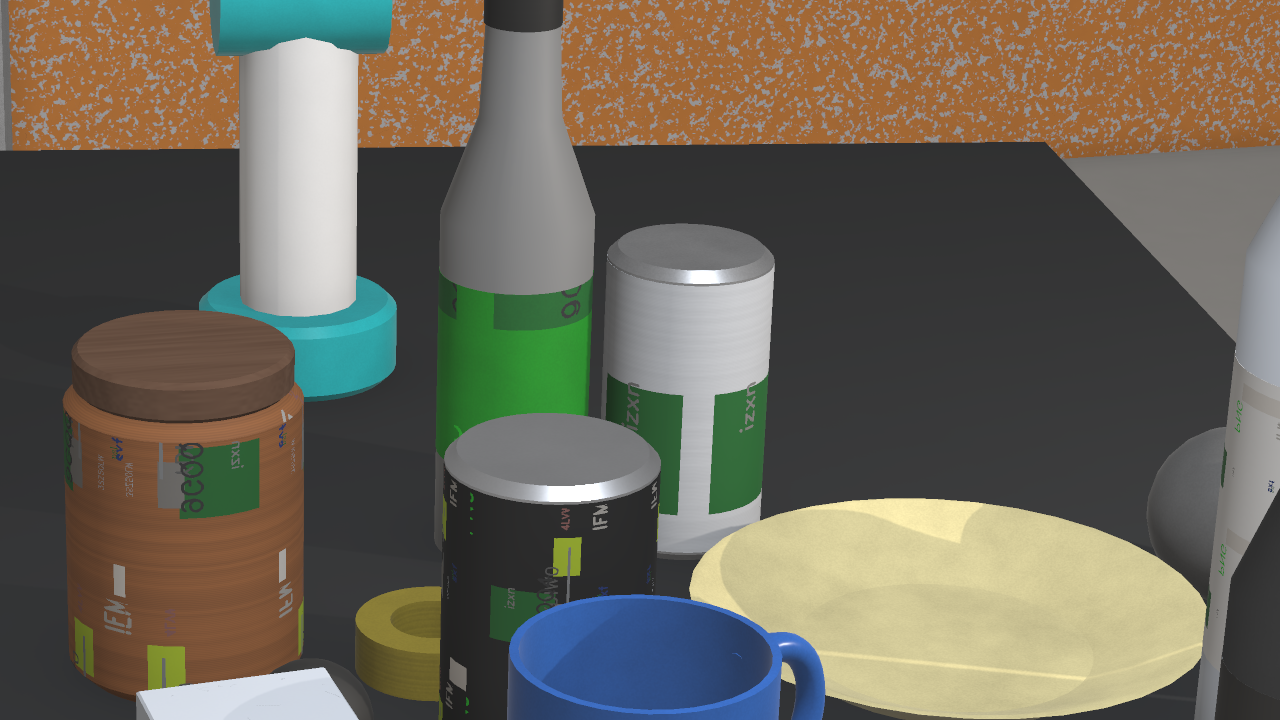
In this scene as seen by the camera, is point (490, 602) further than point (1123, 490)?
No

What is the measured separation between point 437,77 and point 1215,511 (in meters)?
2.638

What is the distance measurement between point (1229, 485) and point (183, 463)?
1.175ft

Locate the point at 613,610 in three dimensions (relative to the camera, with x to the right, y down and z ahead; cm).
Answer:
(-0.9, 8.1, 104.8)

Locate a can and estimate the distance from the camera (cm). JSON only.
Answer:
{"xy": [692, 372], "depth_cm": 125.1}

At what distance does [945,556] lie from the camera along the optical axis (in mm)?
1273

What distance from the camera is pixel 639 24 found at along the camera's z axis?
3.853m

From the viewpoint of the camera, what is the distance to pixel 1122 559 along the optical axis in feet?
4.111

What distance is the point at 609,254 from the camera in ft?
4.152

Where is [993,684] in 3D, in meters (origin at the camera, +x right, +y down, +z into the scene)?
(0.130, 0.119, 1.181)

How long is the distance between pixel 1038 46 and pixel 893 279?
2.472 metres

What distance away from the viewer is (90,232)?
1.636 metres

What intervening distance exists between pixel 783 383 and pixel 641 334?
0.232 metres

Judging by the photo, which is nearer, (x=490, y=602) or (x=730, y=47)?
(x=490, y=602)

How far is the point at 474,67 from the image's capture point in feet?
12.486

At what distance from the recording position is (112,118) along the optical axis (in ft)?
12.096

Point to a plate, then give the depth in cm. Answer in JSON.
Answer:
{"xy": [960, 607], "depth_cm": 124.2}

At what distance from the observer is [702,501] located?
4.172 ft

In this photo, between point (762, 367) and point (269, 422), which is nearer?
point (269, 422)
